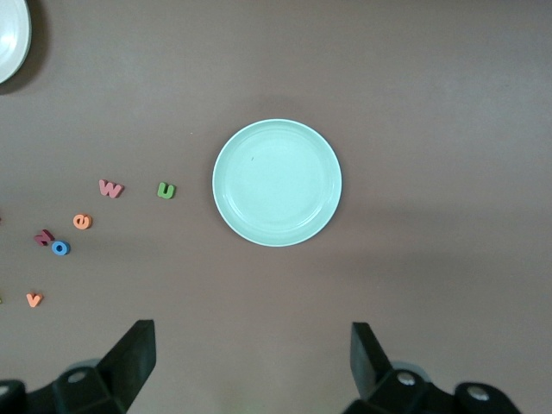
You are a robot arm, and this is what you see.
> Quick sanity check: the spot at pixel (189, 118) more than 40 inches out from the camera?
No.
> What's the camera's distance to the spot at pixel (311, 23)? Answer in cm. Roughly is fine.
Approximately 49 centimeters.
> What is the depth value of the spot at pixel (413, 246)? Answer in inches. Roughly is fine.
It's about 22 inches away.
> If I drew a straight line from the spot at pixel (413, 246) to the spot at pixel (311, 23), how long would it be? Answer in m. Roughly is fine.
~0.39 meters
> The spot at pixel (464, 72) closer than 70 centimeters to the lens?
Yes.
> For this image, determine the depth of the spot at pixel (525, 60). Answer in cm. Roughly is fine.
50 centimeters from the camera.
